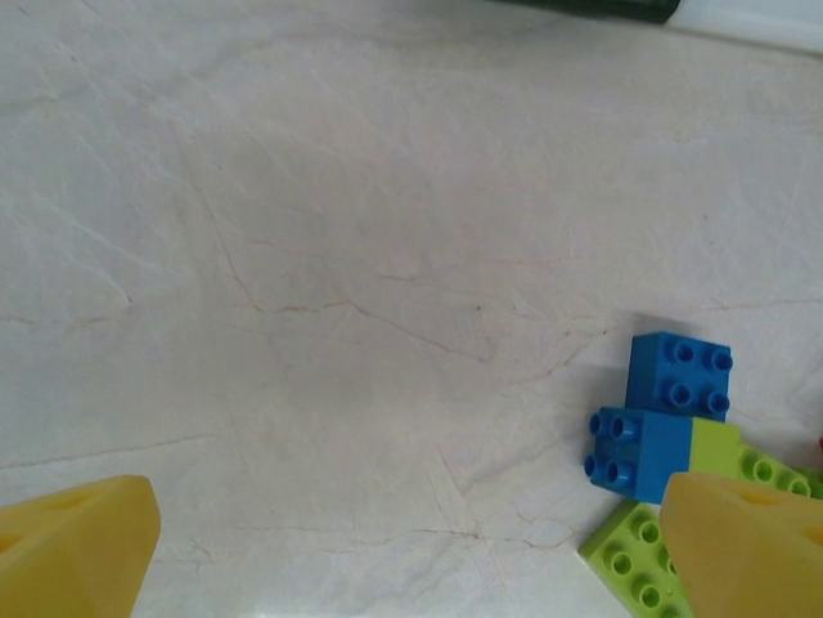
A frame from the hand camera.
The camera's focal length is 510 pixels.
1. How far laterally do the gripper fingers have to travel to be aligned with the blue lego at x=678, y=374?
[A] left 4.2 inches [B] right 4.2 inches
B
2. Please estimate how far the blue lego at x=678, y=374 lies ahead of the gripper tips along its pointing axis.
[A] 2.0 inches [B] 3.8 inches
B
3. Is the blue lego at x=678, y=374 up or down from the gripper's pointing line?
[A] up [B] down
B
